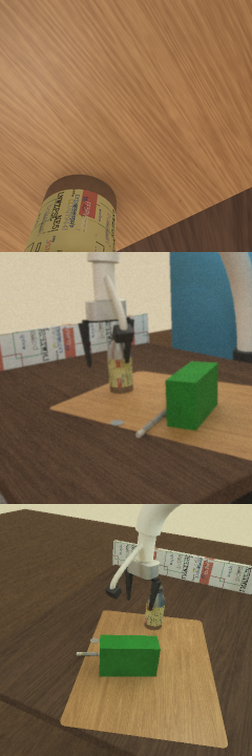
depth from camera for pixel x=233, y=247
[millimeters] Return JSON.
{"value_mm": 222}
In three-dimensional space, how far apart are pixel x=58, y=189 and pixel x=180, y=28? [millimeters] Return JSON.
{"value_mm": 125}
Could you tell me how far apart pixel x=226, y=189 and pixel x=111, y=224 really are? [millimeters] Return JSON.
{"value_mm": 90}
